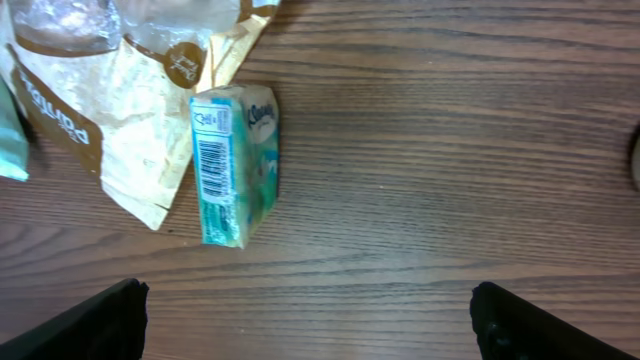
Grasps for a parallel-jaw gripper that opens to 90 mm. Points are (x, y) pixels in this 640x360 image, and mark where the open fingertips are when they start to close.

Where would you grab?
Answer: [[184, 113], [294, 201]]

